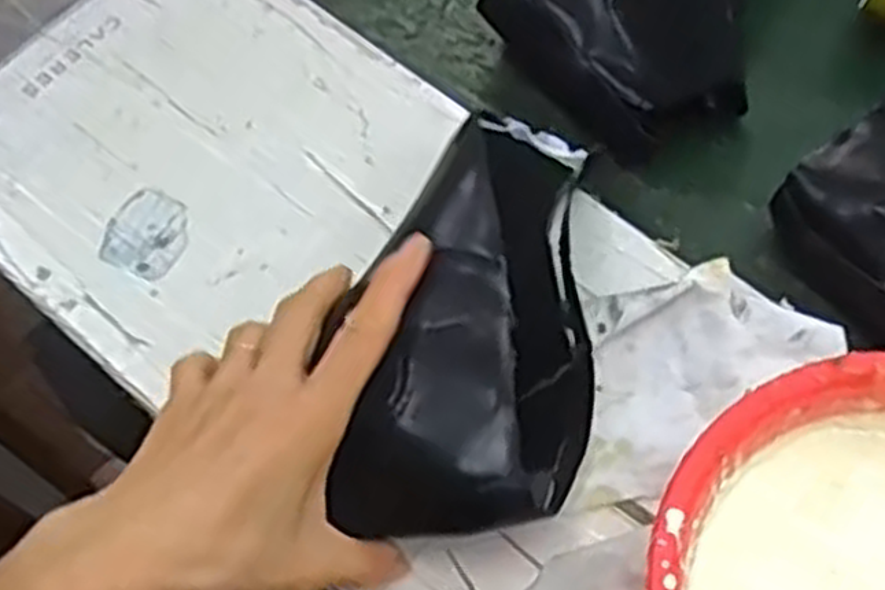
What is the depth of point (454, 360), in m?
0.431
